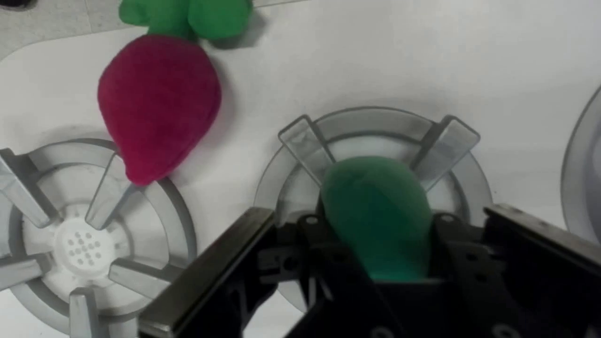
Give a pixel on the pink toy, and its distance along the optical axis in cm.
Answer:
[159, 103], 15.7 cm

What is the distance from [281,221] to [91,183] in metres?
0.118

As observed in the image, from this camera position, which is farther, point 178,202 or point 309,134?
point 178,202

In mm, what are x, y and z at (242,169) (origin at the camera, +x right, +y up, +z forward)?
(-34, 0, 203)

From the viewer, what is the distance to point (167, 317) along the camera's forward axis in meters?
0.082

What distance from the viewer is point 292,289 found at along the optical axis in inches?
4.40

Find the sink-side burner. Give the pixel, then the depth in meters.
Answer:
(375, 122), 0.184 meters

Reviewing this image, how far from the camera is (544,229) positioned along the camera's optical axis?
118 millimetres

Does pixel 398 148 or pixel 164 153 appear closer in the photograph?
pixel 164 153

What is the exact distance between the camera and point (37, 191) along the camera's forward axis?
0.641ft

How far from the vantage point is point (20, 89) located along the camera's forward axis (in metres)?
0.211

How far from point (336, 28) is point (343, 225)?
11.2 centimetres

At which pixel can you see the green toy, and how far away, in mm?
(377, 206), 132 mm

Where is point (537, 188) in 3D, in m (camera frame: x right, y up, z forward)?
(0.129, -0.010, 0.188)

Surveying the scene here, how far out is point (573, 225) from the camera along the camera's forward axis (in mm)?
187

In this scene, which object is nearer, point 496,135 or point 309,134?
point 309,134

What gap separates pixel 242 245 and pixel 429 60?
0.140 metres

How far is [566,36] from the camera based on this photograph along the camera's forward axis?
0.174m

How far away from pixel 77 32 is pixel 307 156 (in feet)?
0.538

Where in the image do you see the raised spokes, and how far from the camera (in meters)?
[443, 152], 0.163 meters

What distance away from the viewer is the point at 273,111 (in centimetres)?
19.6
